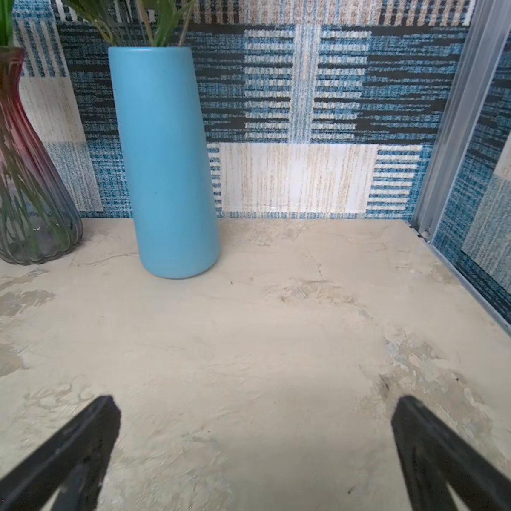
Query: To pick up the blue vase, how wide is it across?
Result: approx. 8.5 cm
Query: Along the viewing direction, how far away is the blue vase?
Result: approx. 27.3 cm
